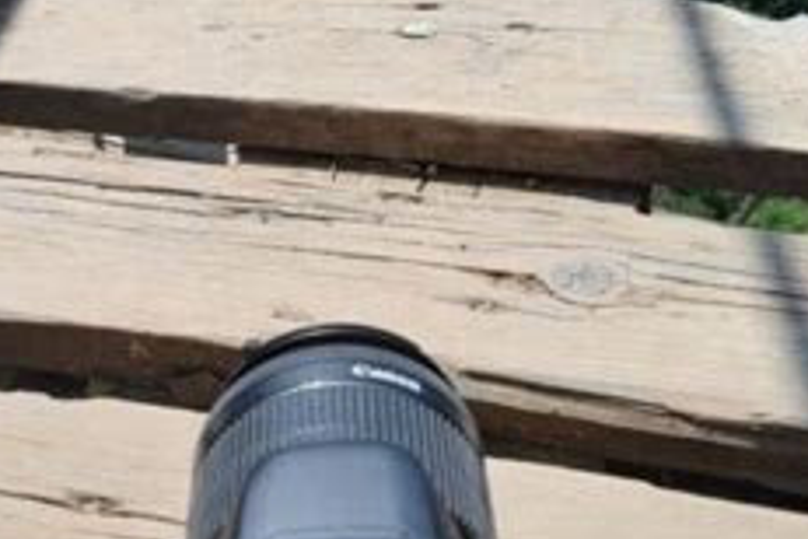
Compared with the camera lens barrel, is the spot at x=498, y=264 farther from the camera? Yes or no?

Yes

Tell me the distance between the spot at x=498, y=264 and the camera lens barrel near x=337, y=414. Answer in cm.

Approximately 21.5 centimeters

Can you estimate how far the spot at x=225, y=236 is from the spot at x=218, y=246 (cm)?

Approximately 0.7 centimeters

